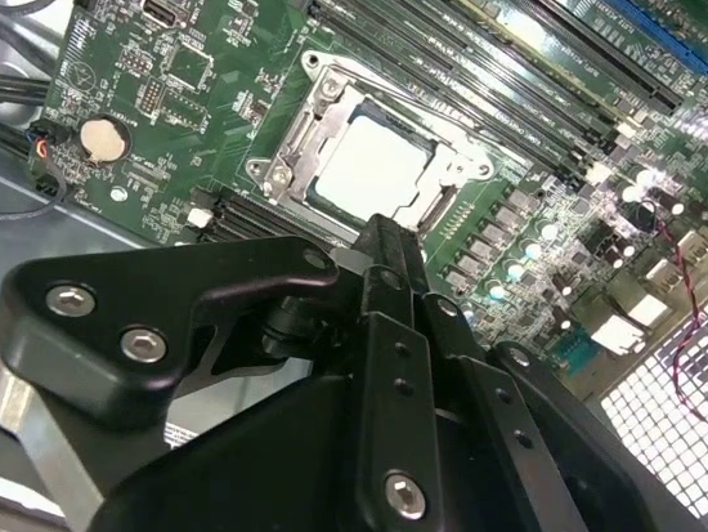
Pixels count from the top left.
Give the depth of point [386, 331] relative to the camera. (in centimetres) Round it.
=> around 10cm
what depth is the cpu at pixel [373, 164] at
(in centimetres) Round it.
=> around 24cm
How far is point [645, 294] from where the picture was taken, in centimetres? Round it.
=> around 25cm
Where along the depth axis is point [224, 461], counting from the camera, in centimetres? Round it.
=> around 6cm
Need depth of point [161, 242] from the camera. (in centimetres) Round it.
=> around 27cm
